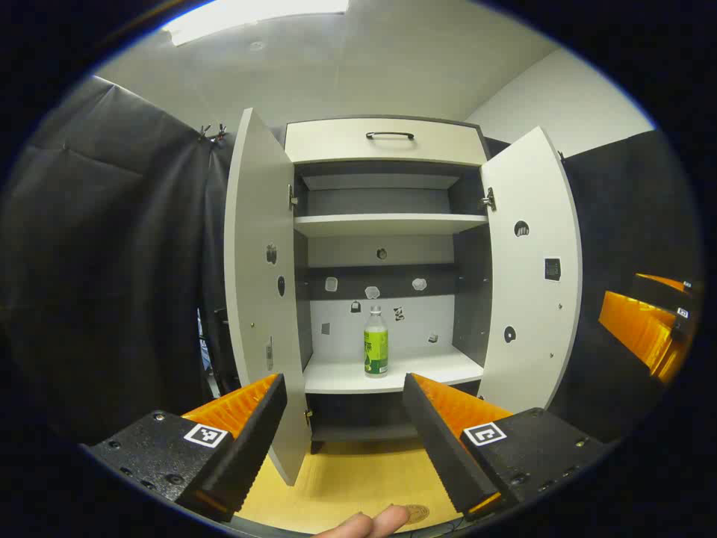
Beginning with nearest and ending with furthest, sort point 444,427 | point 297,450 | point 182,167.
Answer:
point 444,427 → point 297,450 → point 182,167

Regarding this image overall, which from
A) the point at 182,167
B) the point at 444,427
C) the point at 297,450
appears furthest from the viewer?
the point at 182,167

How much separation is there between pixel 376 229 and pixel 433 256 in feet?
0.825

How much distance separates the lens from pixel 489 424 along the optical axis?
66 mm

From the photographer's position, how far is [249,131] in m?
0.252

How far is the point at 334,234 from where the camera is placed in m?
0.710

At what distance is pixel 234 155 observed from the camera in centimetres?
24.0

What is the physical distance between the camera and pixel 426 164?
0.507m

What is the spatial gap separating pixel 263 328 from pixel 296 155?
0.430 meters

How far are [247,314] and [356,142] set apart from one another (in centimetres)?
47.2

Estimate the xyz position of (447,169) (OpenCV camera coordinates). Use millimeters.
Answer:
(233, -289, 539)

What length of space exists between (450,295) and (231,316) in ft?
2.312

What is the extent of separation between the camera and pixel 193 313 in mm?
709

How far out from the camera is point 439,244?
0.775 meters

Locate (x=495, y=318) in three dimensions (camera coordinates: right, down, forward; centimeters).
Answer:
(31.7, 12.7, 47.5)

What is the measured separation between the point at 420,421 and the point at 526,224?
16.64 inches

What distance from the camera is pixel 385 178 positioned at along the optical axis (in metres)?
0.649

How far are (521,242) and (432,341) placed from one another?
52.0cm

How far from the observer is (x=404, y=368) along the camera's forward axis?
0.613 meters

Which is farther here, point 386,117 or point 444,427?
point 386,117

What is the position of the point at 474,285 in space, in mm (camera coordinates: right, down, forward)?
(328, 52, 616)

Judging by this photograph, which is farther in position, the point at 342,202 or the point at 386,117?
the point at 342,202
